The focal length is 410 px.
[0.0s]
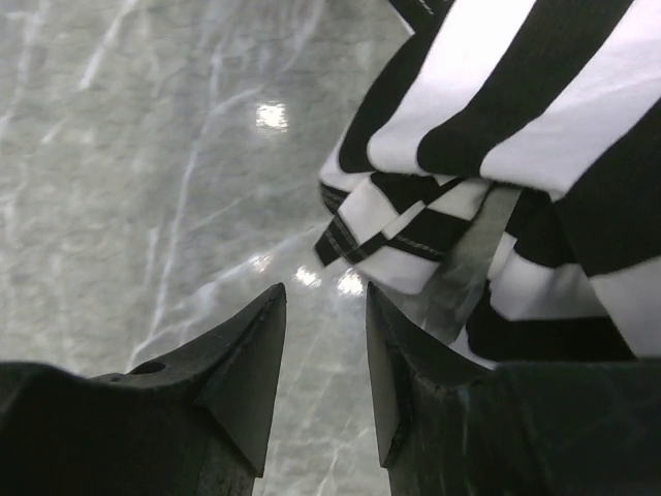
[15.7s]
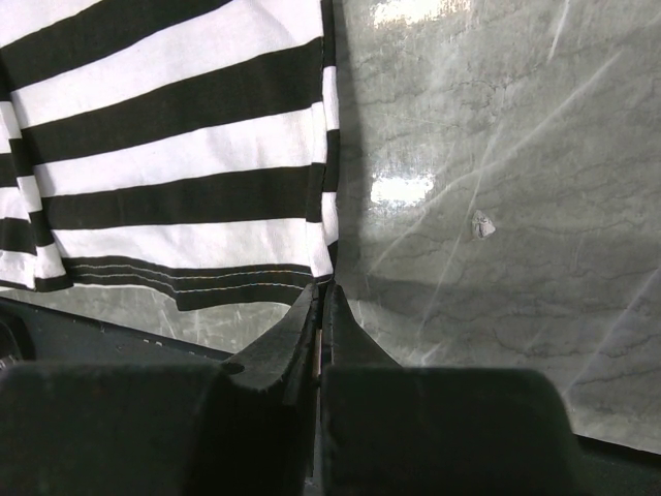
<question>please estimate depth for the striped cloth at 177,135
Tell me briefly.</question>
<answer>The depth is 16.9cm.</answer>
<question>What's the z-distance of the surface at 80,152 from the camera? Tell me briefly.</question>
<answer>About 20.1cm.</answer>
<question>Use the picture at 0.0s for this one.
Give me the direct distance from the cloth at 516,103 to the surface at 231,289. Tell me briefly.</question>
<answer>Approximately 15.8cm.</answer>
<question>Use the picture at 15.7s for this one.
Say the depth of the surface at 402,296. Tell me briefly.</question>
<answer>Its depth is about 14.9cm.</answer>
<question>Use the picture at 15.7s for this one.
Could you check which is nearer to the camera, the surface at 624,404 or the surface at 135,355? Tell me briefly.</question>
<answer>The surface at 624,404, by the look of it.</answer>
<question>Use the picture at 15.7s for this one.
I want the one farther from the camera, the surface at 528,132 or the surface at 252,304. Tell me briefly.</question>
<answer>The farther one is the surface at 252,304.</answer>
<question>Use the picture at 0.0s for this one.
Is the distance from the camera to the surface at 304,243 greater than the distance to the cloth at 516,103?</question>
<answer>yes</answer>
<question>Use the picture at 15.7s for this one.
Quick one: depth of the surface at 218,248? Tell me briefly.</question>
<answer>Estimated at 17.5cm.</answer>
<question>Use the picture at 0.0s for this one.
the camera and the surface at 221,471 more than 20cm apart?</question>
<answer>no</answer>
